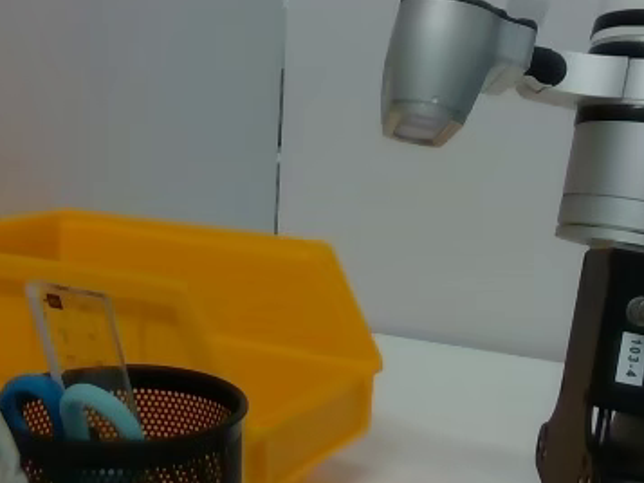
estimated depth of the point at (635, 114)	37.0 centimetres
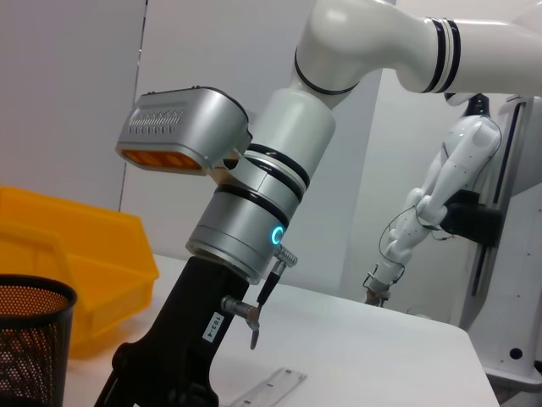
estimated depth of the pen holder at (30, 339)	32.2 centimetres
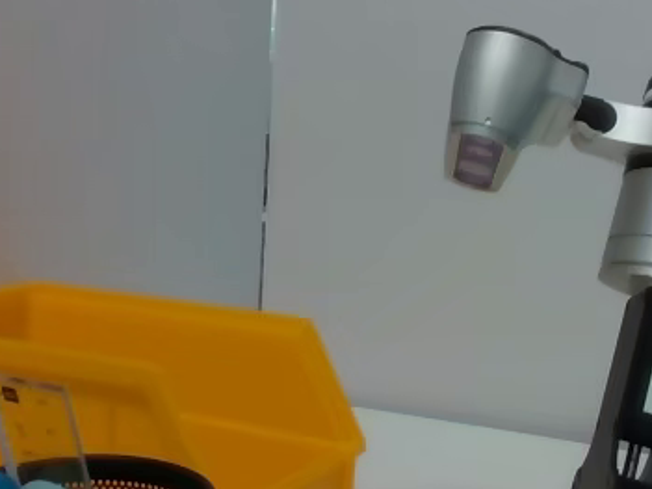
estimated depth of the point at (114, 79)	72.2 centimetres
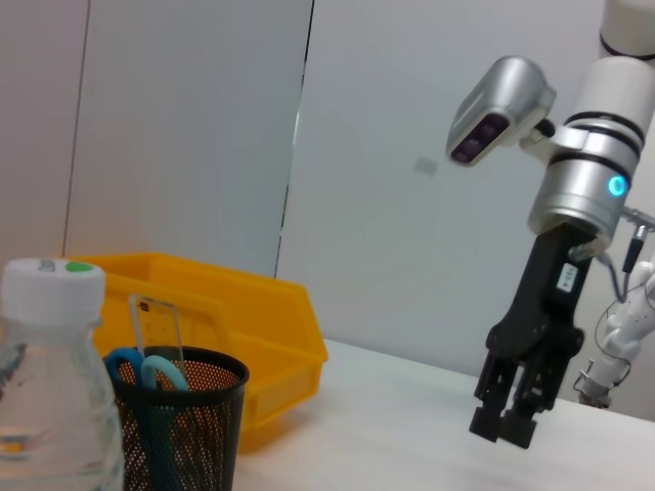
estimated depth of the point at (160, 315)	31.7 centimetres
